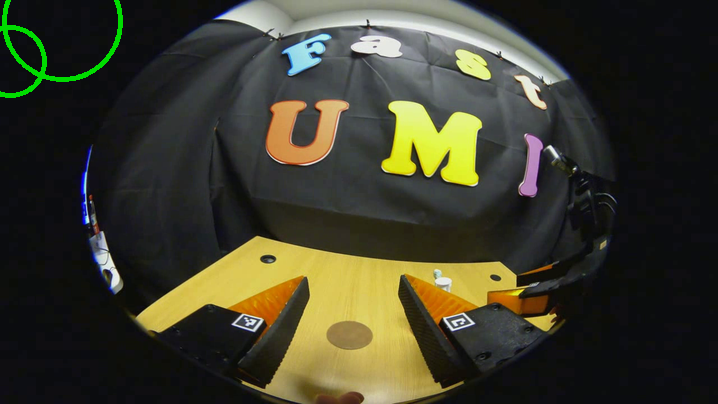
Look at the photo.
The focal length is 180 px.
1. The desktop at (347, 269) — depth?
55.2 cm
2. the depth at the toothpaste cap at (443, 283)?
28.8 cm
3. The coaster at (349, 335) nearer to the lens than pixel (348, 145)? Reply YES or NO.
YES
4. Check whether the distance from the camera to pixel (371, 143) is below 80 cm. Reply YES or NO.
YES
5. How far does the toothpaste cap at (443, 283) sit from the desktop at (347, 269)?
33.6 cm
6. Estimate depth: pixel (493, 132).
46.5 cm
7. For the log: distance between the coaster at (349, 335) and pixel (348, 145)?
59.9 cm
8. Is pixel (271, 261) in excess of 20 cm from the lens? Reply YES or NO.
YES
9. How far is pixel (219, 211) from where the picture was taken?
60.1 cm
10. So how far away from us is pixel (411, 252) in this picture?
62.0 cm
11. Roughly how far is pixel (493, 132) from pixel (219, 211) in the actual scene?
115.3 cm
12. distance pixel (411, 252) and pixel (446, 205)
23.2 cm
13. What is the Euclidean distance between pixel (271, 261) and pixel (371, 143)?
54.0 cm
